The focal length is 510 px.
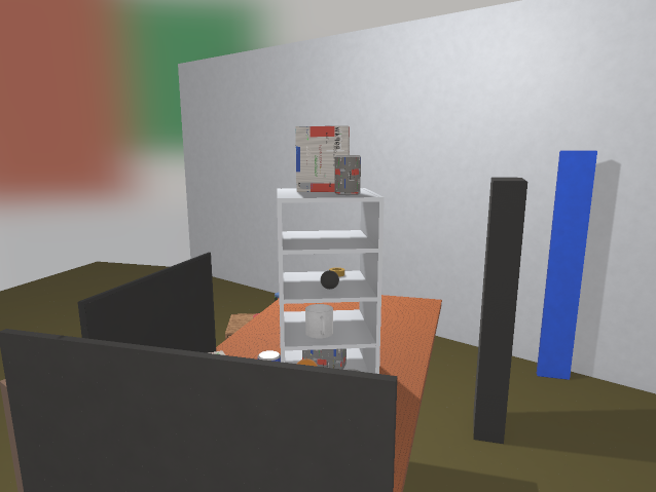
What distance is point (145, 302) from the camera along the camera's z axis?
120.1 cm

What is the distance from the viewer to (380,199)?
4.538 ft

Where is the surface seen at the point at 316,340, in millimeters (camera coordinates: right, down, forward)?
(-35, 279, 1487)

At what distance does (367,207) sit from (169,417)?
89.6 cm

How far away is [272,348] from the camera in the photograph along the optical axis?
181.6 centimetres

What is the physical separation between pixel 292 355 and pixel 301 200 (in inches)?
24.26

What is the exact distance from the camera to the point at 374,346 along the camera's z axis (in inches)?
57.66

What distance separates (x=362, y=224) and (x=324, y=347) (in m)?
0.45

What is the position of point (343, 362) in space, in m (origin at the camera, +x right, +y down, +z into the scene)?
(0.052, 0.374, 1.619)

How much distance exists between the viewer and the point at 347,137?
4.936 feet

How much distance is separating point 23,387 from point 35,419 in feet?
0.23

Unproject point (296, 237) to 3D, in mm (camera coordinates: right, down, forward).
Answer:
(-97, -25, 1574)

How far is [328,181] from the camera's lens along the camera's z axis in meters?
1.53

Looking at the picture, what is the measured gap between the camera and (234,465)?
2.892 feet

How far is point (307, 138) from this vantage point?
1517 mm

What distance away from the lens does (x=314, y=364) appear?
1522mm

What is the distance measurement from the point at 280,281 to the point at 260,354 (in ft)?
0.77

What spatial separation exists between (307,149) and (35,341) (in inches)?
35.05
